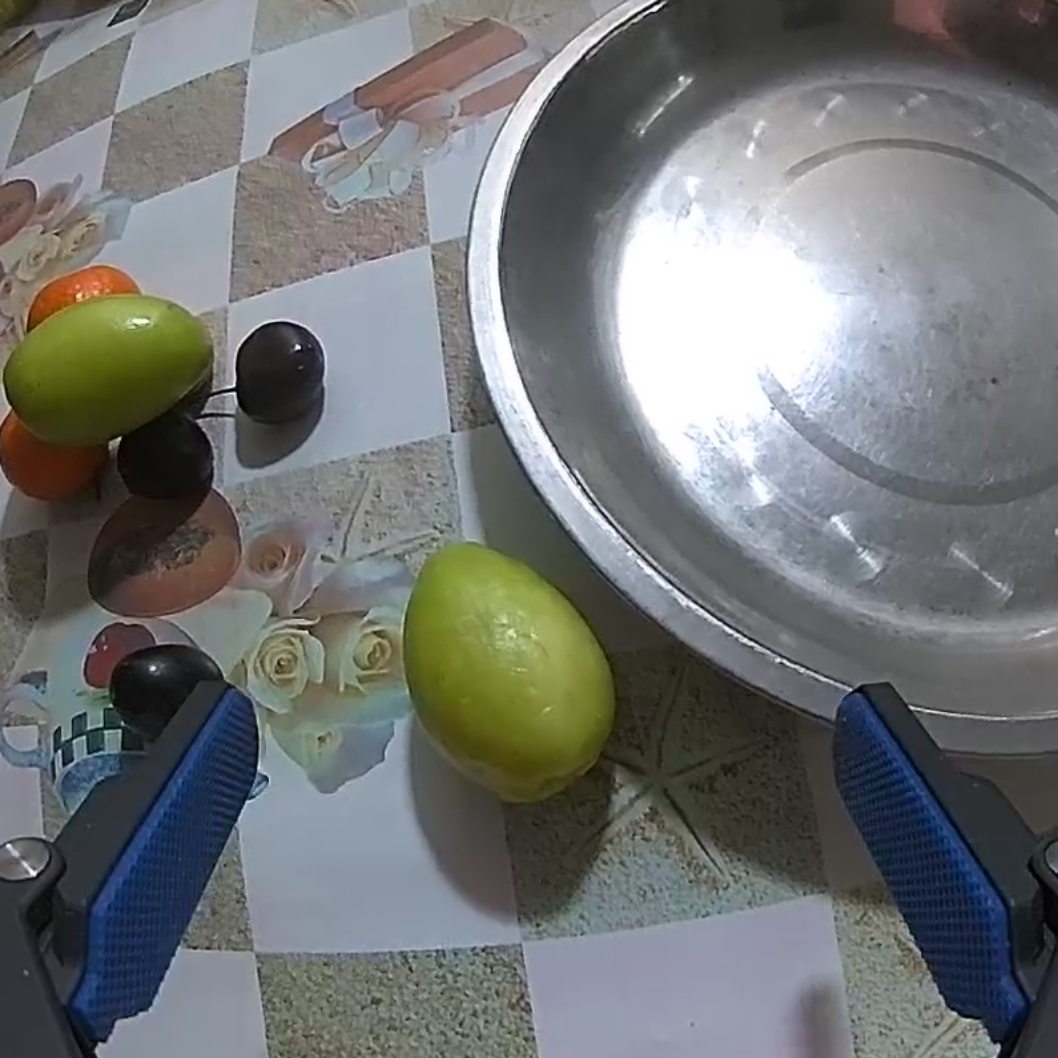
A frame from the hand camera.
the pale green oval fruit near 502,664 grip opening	2in
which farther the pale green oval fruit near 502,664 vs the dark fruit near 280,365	the dark fruit
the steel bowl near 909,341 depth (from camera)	8in
